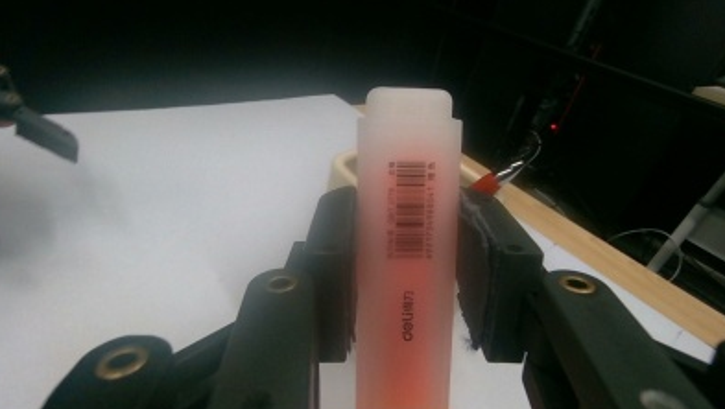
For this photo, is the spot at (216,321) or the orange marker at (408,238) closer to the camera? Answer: orange marker at (408,238)
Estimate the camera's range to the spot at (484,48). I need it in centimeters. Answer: 130.2
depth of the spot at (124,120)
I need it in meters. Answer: 0.444
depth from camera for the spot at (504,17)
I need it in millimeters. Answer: 1263
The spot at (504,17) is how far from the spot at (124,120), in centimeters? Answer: 119.6
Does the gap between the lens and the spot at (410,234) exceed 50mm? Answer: Yes
